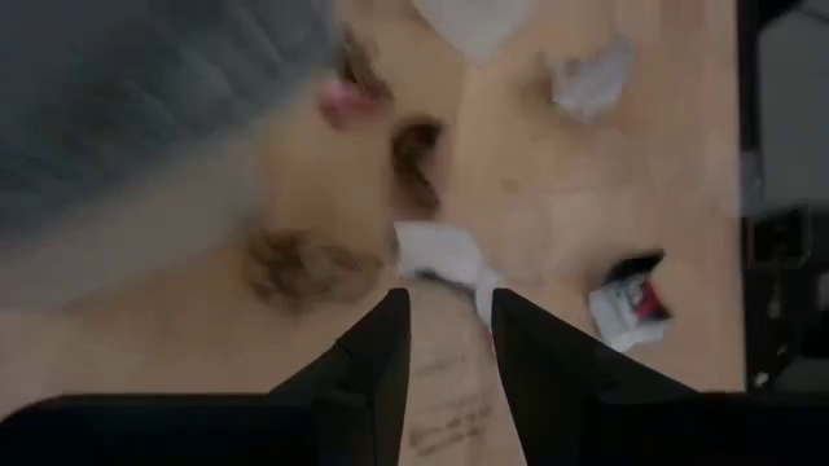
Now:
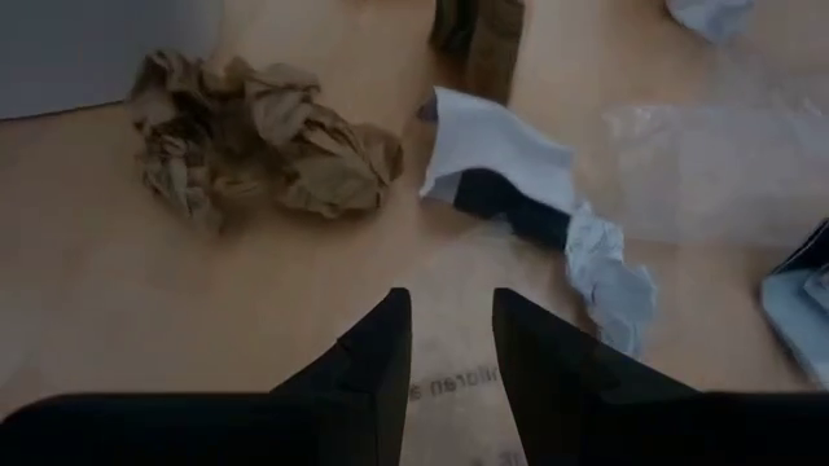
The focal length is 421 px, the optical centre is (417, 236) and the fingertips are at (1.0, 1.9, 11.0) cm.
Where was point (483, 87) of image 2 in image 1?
[427, 209]
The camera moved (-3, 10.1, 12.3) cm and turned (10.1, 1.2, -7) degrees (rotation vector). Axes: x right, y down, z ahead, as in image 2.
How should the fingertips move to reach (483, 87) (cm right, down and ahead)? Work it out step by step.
Match in image 1: (427, 209)
Lens distortion: small
Without the rotation = (427, 209) rotated by (-10.1, -1.2, 7) degrees = (417, 284)
Parallax in y = 284 - 87 = 197 px
Pixels from centre = 284 - 236 = 48 px
Depth = (focal length * move down - pixels from centre * move ahead) / parallax = (421 * 10.1 - 48 * 12.3) / 197 = (4252.1 - 590.4) / 197 = 3661.7 / 197 = 18.6 cm
Right of the camera = (x - centre x) * depth / focal length = (483 - 417) * 18.6 / 421 = 2.9 cm
Down from the camera = (y - centre y) * depth / focal length = (87 - 236) * 18.6 / 421 = -6.6 cm
Offset = (right, down, depth) - fingertips = (2.9, -6.6, 18.6) - (1.0, 1.9, 11.0) = (1.9, -8.5, 7.6) cm
Between the fingers? no
